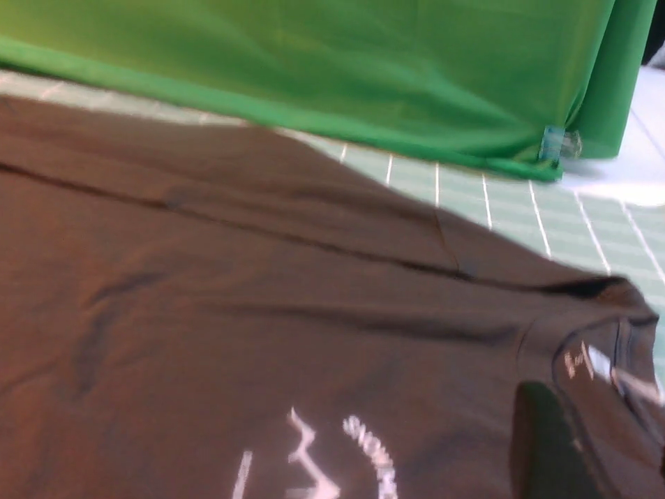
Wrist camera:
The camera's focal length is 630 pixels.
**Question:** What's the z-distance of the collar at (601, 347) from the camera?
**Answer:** I'd estimate 0.376 meters.

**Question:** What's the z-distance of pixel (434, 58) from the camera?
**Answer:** I'd estimate 0.595 meters.

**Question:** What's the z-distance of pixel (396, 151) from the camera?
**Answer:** I'd estimate 0.632 meters.

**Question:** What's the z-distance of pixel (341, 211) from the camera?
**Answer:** I'd estimate 0.488 meters.

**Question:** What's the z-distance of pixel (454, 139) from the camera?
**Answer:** I'd estimate 0.624 meters.

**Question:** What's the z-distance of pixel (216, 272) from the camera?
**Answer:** I'd estimate 0.414 meters.

